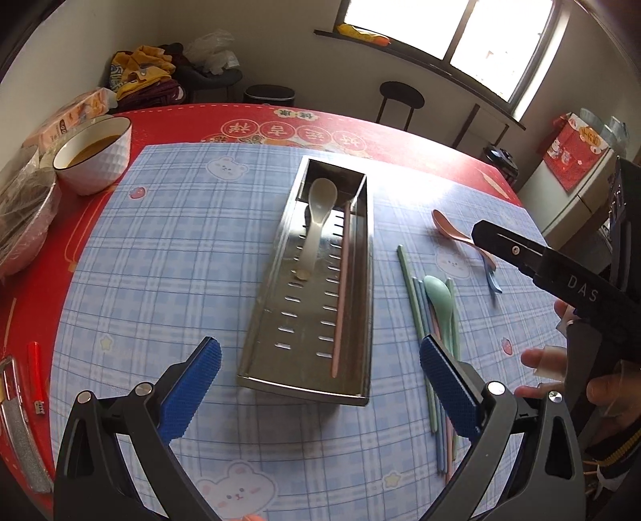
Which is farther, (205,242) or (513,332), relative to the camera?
(513,332)

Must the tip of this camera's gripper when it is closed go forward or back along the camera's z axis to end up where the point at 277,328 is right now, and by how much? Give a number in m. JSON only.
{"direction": "forward", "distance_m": 0.087}

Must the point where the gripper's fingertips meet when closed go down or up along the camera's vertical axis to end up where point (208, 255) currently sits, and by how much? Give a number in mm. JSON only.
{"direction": "up", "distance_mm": 47}

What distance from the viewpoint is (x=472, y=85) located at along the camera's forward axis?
1.026 m

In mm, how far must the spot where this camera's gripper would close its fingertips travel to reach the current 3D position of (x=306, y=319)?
99

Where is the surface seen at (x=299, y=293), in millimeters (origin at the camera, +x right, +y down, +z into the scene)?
(-19, 27, 241)

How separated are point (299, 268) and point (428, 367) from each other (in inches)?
6.66

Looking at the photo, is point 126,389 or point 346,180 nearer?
point 126,389

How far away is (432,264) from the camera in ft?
1.008

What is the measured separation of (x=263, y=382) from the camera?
152 mm

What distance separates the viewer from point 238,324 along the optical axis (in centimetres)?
21.1

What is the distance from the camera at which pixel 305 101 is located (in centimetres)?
106.0

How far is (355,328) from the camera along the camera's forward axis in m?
0.215

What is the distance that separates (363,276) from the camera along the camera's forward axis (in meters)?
0.233

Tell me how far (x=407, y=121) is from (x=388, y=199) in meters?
1.075

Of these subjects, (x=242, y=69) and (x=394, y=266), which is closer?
(x=394, y=266)

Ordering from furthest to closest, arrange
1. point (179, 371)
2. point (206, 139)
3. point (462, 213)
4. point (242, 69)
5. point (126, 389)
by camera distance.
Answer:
point (242, 69) → point (462, 213) → point (206, 139) → point (126, 389) → point (179, 371)

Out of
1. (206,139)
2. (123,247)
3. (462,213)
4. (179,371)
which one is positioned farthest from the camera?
(462,213)

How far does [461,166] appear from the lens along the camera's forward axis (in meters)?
0.546

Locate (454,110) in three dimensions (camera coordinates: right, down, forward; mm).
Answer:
(826, -941, 1103)

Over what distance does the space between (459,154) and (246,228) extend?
67.2cm

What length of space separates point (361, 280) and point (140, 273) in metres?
0.229

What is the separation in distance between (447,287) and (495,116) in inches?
64.89

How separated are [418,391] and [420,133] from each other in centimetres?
149.5

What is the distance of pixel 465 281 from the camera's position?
30.6cm

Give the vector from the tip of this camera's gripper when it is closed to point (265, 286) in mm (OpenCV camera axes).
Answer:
(-42, -19, 63)

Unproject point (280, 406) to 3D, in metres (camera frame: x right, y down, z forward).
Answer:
(-0.031, 0.116, 0.180)
